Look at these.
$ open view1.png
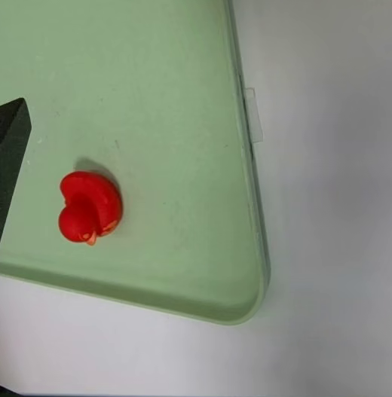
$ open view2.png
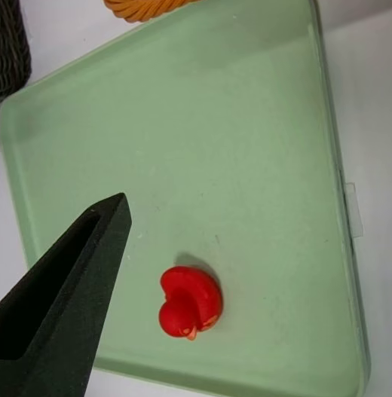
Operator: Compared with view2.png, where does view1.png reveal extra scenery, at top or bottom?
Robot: Bottom
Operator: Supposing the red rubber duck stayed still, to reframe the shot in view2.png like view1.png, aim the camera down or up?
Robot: Down
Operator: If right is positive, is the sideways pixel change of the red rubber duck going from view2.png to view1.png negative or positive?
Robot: Negative
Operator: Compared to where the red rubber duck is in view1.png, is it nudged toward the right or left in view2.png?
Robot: Right
